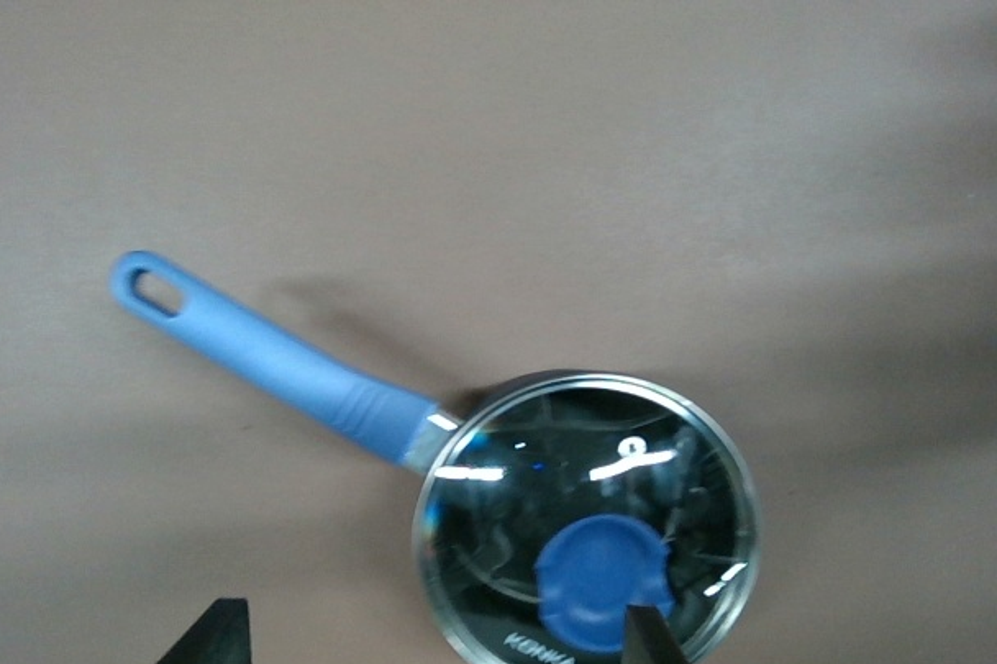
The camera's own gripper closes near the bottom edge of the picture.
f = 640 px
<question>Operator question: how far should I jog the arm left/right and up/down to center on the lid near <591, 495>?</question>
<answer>6.6 cm right and 0.3 cm up should do it.</answer>
